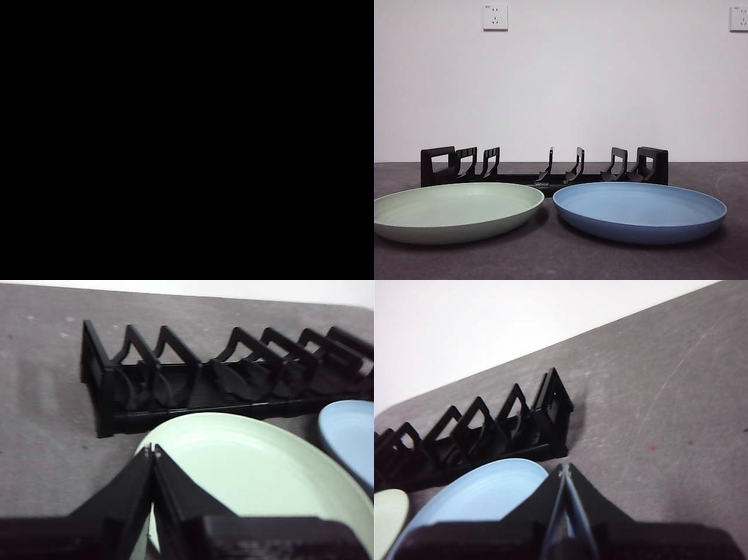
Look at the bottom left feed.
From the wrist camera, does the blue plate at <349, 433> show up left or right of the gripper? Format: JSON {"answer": "right"}
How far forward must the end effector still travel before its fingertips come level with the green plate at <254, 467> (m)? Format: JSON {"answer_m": 0.158}
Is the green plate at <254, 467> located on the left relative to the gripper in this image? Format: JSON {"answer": false}
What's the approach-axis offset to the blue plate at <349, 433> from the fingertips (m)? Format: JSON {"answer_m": 0.244}
